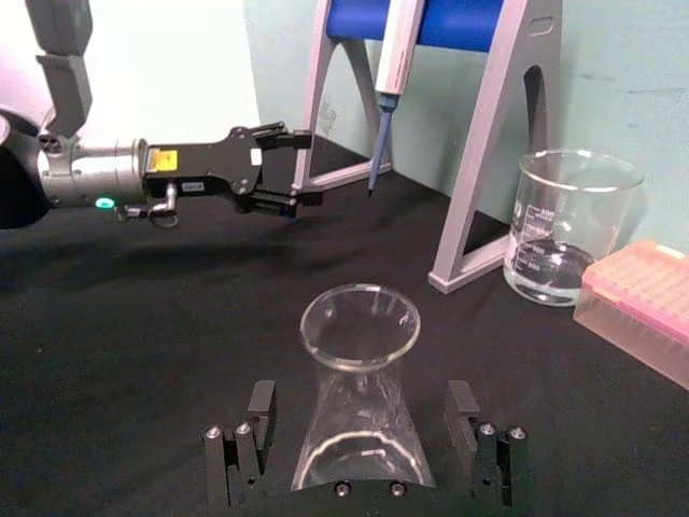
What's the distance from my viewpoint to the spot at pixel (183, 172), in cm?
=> 35.1 cm
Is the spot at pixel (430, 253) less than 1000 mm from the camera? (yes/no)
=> Yes
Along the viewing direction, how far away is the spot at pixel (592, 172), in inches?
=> 14.7 in
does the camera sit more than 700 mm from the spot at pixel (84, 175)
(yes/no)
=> No
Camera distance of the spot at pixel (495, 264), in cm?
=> 42.7 cm
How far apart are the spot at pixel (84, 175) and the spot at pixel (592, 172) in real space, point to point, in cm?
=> 42.8 cm
